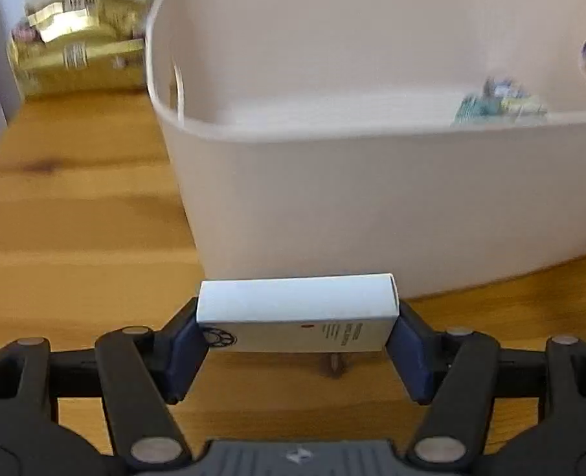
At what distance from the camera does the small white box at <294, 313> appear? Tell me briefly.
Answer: Close to 5.1 inches.
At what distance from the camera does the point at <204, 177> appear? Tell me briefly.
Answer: Close to 6.2 inches.
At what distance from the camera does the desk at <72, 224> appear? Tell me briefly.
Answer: Close to 10.9 inches.
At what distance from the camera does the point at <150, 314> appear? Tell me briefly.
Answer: Close to 9.3 inches.
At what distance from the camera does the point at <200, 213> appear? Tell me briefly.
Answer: Close to 7.0 inches.
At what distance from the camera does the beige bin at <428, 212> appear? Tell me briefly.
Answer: Close to 6.8 inches.
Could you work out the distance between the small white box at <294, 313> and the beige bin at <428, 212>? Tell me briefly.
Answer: Around 2.9 inches, point to point.
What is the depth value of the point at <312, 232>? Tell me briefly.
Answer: Somewhere near 6.9 inches.
